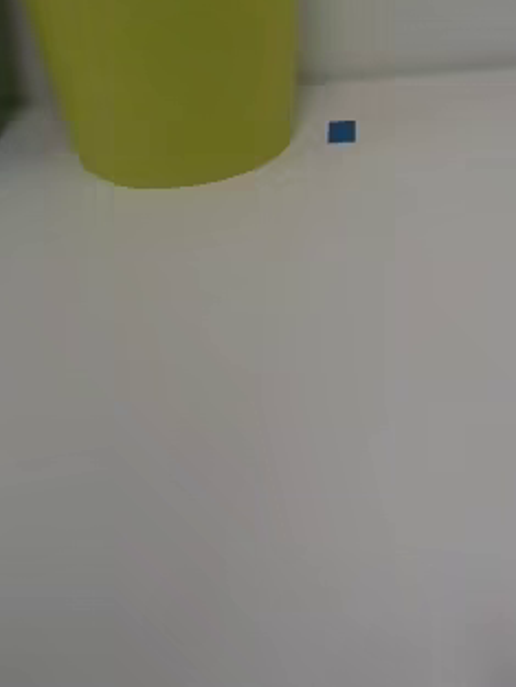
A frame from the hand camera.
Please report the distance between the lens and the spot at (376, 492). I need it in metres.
0.323
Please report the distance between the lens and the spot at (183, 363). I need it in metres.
0.396
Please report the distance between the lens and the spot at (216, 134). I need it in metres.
0.530
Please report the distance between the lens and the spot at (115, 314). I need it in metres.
0.433
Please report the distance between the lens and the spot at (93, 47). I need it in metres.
0.492
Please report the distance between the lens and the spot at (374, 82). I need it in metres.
0.673
